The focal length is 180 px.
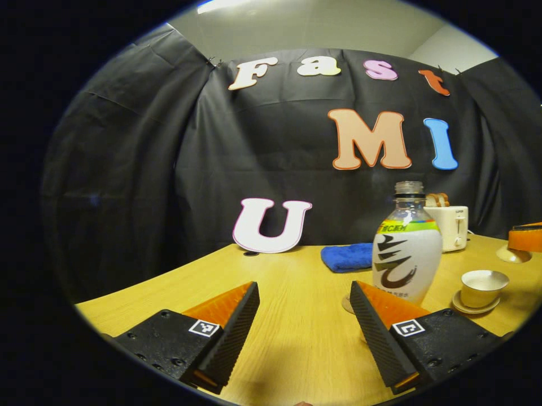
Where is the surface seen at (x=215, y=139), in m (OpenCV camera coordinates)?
(-0.283, -0.346, 0.807)

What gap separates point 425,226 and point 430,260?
3.2 centimetres

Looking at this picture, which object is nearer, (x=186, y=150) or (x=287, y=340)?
(x=287, y=340)

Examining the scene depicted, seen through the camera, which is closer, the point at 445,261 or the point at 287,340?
the point at 287,340

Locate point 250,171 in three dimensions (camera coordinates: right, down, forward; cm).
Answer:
(-9.3, -16.1, 79.8)

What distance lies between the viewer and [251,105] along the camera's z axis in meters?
0.808

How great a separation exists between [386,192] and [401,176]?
0.113m

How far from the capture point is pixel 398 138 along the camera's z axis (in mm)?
637

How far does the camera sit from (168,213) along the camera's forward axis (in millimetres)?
751

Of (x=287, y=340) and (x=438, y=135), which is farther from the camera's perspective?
(x=438, y=135)

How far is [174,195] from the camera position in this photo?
2.560ft

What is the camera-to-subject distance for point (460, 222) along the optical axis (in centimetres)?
31.0

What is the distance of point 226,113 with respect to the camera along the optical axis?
2.696 feet

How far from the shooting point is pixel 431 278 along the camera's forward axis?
9.5 cm

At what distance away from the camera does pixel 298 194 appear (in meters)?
0.758

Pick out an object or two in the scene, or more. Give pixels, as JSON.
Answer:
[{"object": "water bottle", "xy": [407, 248]}]

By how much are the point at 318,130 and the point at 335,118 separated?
108 mm

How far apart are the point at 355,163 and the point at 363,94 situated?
483 millimetres
